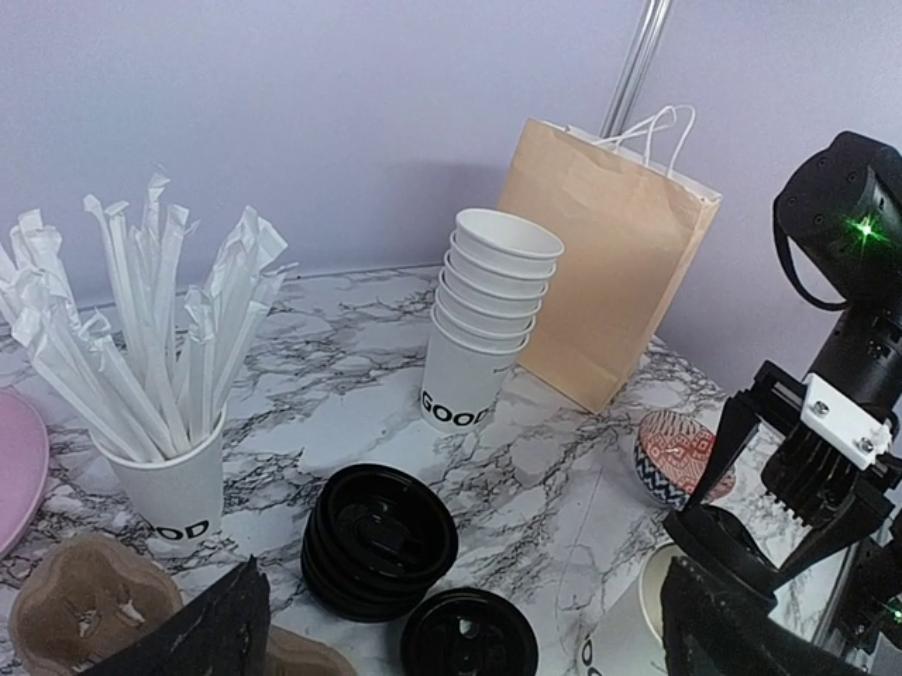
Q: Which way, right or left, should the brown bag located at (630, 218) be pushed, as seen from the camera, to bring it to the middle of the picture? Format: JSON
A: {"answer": "left"}
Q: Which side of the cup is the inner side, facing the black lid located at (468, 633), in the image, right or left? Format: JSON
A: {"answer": "right"}
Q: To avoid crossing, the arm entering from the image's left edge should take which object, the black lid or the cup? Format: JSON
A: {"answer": "the cup"}
